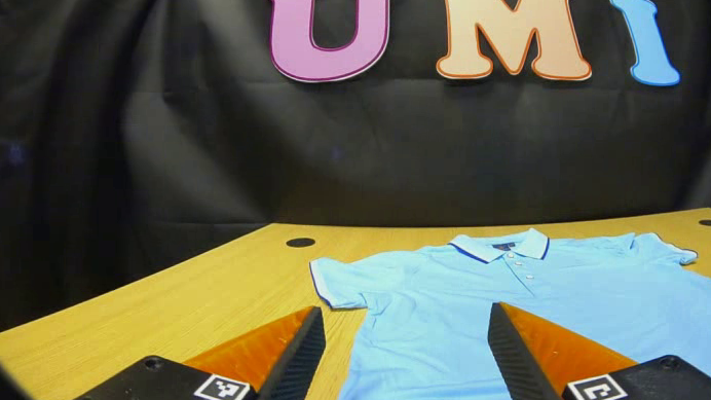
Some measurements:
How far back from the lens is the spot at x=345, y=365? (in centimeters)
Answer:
Its depth is about 22.4 centimeters.
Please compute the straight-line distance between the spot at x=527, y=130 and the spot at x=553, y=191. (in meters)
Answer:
Roughly 0.150 meters.
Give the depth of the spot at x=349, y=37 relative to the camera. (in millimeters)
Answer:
Roughly 580 millimeters from the viewpoint.
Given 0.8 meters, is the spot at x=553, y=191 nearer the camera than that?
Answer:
Yes.
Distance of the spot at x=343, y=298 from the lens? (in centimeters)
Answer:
That's 33.5 centimeters.
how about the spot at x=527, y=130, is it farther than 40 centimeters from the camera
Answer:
Yes.
